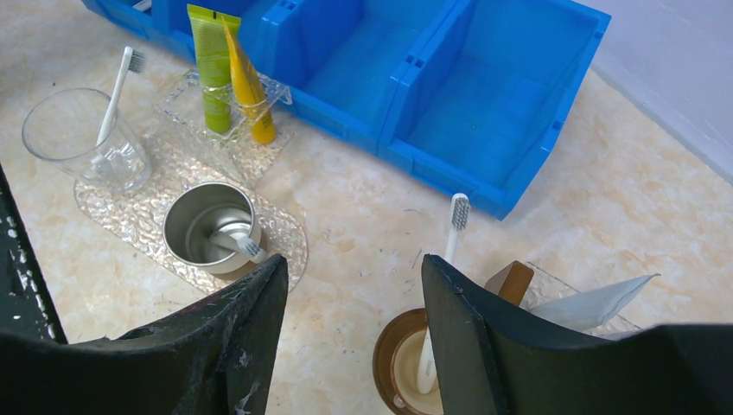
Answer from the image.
Of the two, point (47, 161) and point (586, 156), the one nearest the camera is point (47, 161).
The distance from the camera to point (450, 40) is 414 mm.
Relative to the camera, point (252, 161) sits at a depth of 439 mm.
